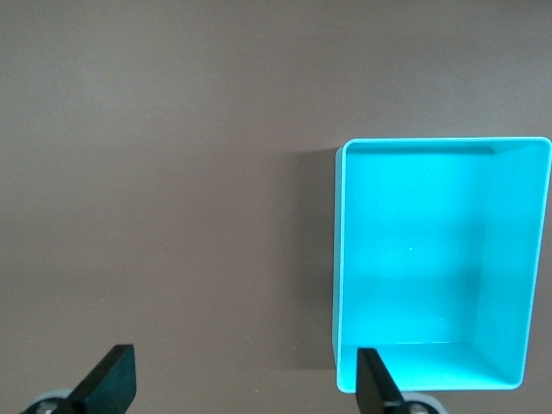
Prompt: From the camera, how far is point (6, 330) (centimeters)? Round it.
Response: 56 cm

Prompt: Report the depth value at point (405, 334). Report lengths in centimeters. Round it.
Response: 56 cm

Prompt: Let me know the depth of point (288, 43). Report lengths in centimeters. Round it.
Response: 50 cm

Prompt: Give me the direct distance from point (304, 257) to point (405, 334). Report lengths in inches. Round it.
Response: 8 in

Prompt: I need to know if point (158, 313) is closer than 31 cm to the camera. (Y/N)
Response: N

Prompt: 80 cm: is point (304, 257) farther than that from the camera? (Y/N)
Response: N

